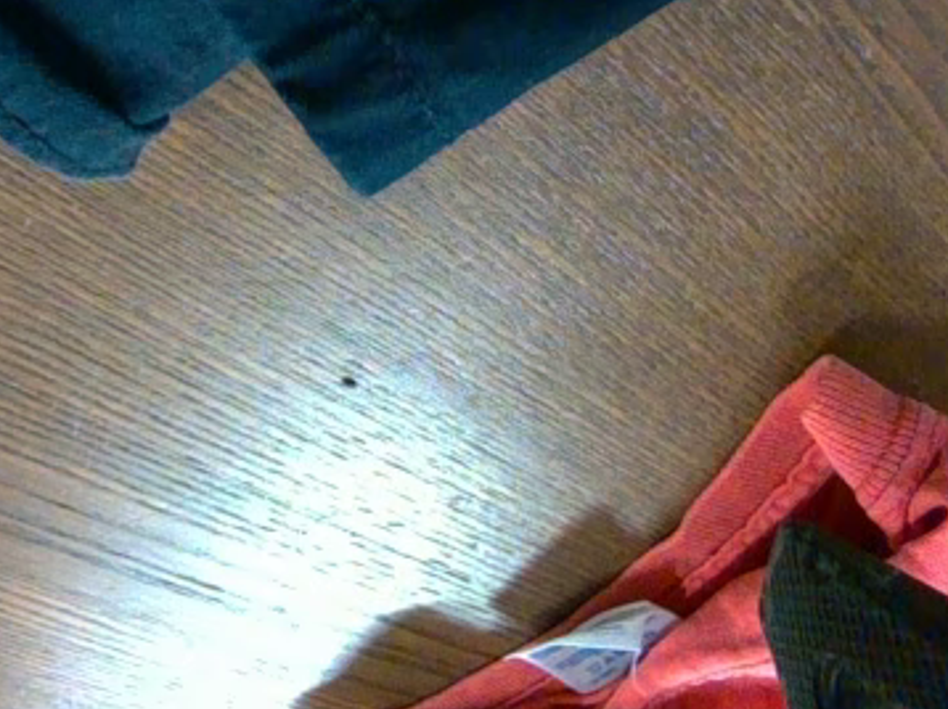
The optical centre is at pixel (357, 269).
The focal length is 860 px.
pos of the small white label relative to cam, x right, y forward, z up, in cm
[5.6, 20.3, -9.1]
